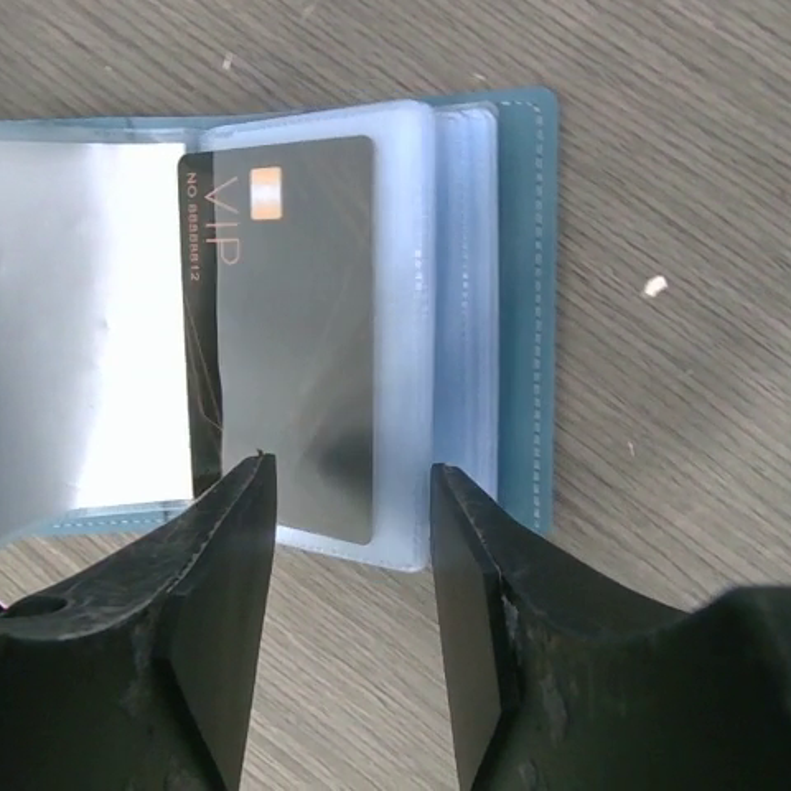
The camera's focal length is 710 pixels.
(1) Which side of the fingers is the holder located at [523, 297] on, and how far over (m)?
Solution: 0.040 m right.
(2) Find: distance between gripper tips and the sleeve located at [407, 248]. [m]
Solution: 0.050 m.
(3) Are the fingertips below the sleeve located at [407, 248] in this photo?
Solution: Yes.
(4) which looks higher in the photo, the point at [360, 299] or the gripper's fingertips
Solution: The point at [360, 299].
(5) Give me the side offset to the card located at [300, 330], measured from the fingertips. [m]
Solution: 0.010 m left.
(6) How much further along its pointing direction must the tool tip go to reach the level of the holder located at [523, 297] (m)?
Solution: 0.038 m.
